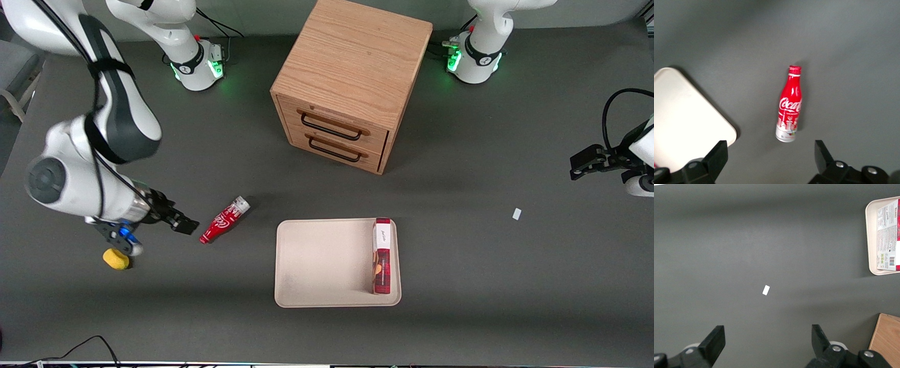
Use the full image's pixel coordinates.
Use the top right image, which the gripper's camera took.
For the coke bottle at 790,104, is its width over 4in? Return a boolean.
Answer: False
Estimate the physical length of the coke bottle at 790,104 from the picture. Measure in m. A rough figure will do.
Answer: 0.19m.
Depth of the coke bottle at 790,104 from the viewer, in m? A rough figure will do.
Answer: 0.33m.
